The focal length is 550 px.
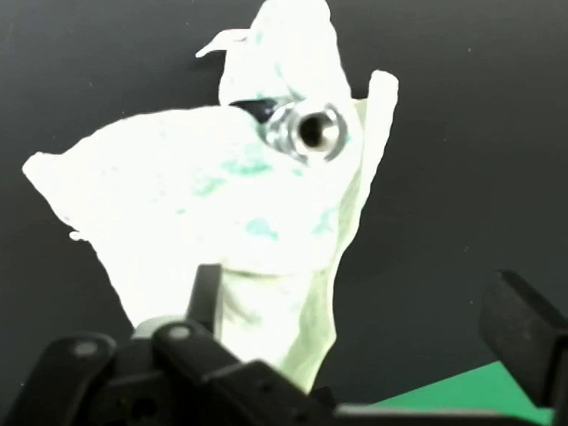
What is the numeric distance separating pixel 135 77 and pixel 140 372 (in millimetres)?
218

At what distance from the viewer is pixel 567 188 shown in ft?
1.293

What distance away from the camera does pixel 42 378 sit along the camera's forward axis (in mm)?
98

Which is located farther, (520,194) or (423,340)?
(423,340)

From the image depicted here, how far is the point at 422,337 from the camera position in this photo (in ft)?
1.386

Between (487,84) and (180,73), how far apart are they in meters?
0.188

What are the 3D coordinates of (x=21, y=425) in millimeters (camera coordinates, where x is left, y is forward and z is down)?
(43, 86, 35)

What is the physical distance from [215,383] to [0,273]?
279 millimetres

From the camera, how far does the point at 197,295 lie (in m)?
0.137

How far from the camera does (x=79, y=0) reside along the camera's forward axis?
10.74 inches

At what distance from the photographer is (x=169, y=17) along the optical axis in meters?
0.286

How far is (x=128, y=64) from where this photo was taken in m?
0.291

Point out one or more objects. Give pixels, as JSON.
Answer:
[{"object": "cloth", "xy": [194, 196]}]

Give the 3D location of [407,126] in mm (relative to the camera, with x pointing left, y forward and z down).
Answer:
(-76, 345, -53)

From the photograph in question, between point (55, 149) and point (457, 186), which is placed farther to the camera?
point (457, 186)

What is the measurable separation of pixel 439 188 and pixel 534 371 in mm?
242

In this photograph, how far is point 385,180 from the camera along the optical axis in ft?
1.171
